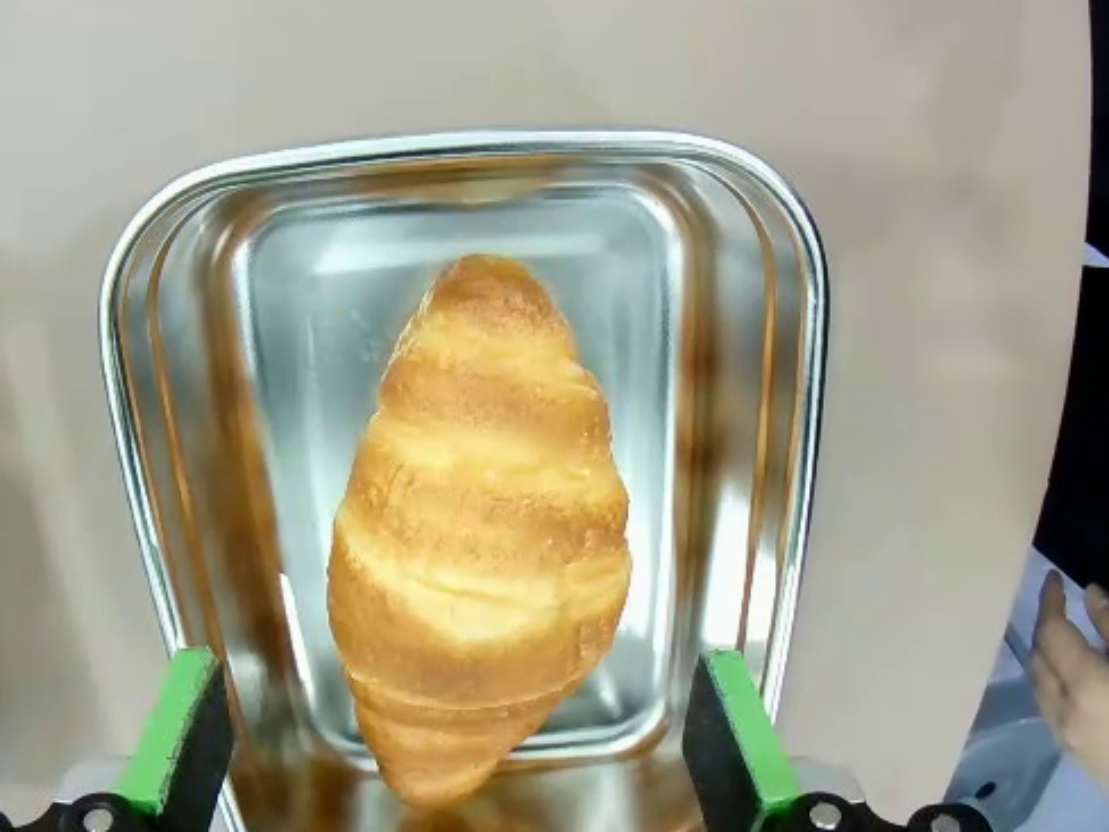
- the bread breadth: 6.1 cm
- the container @ <264, 282> camera distance: 18.5 cm
- the bread distance from viewpoint: 15.9 cm
